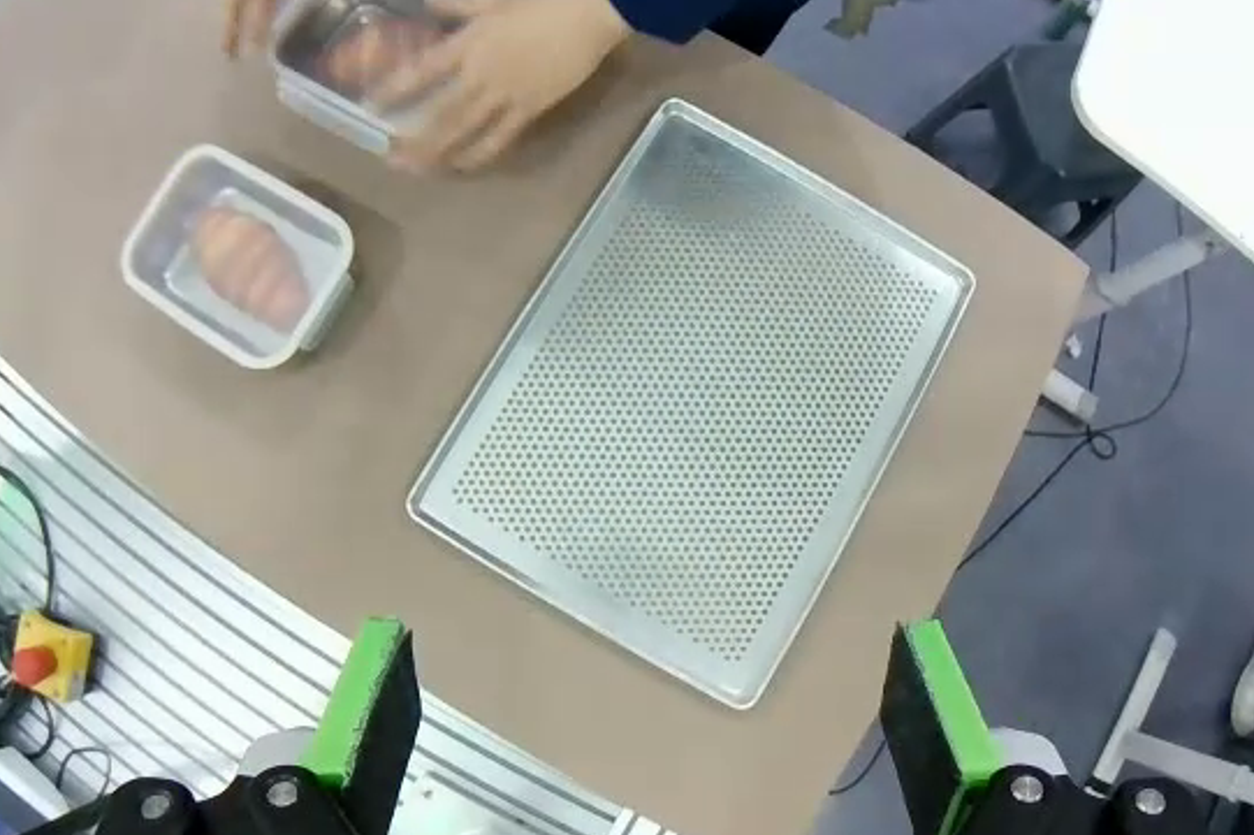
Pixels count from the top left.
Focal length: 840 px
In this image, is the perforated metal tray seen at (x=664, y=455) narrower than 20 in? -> yes
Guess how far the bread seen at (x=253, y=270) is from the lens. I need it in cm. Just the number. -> 60.9
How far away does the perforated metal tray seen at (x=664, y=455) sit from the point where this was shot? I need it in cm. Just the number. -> 64.4
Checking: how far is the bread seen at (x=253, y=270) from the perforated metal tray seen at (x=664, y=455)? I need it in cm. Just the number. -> 35.6
